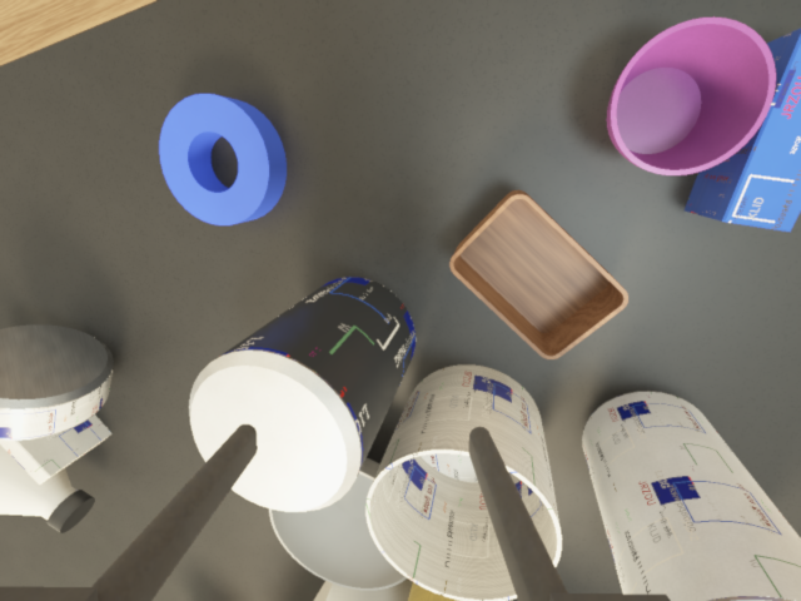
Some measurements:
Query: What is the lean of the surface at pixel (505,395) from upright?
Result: 1°
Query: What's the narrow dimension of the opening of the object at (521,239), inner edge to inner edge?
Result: 4.5 cm
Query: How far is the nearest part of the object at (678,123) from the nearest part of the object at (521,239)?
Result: 3.5 cm
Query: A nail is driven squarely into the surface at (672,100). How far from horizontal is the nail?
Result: 90°
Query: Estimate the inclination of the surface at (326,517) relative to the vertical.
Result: 53°
